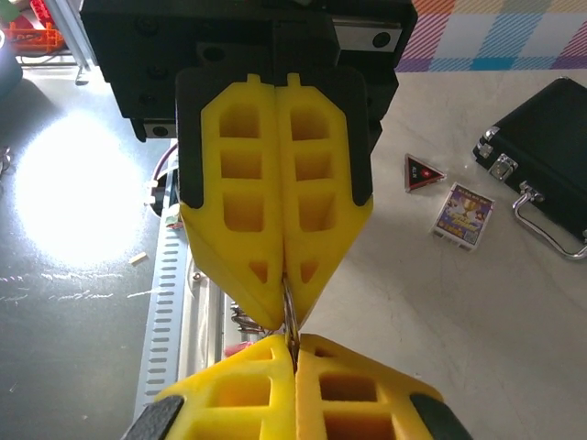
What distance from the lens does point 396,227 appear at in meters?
0.488

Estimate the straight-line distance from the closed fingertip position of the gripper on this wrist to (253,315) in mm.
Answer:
16

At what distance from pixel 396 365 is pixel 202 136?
0.383m

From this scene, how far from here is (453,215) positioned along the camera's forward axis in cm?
47.9

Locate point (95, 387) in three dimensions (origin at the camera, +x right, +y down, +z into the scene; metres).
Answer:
(-0.205, 0.176, 0.378)

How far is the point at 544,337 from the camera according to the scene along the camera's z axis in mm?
417

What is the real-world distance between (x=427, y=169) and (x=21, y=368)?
1.863 feet

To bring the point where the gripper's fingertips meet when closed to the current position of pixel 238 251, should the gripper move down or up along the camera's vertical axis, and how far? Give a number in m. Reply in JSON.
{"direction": "up", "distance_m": 0.028}

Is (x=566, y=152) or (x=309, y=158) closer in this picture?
(x=309, y=158)

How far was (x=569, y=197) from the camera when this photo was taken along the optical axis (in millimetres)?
456

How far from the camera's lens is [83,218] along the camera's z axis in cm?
48.3

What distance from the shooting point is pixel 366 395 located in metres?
0.070

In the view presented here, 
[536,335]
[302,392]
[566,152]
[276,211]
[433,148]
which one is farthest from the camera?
[433,148]

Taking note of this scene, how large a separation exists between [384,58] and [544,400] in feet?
1.406

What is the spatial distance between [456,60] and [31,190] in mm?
781

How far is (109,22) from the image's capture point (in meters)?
0.098

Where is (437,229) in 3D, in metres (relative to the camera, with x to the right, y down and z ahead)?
(0.193, 0.011, 0.470)

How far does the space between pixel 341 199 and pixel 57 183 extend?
0.541 meters

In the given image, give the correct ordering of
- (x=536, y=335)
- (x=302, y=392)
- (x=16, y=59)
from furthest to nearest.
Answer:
(x=16, y=59) > (x=536, y=335) > (x=302, y=392)

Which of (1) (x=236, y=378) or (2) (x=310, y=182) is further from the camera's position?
(2) (x=310, y=182)

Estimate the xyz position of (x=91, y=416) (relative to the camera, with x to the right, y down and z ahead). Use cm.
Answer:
(-20.2, 19.9, 36.4)

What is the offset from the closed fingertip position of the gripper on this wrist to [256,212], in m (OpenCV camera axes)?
(-0.010, -0.037, 0.003)

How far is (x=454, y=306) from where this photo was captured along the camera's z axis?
0.434 m

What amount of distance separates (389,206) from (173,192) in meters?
0.305

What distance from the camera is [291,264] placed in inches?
3.60

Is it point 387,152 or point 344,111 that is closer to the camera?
point 344,111

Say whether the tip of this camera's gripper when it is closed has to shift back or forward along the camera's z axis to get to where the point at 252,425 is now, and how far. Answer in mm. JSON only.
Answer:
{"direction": "back", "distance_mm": 34}
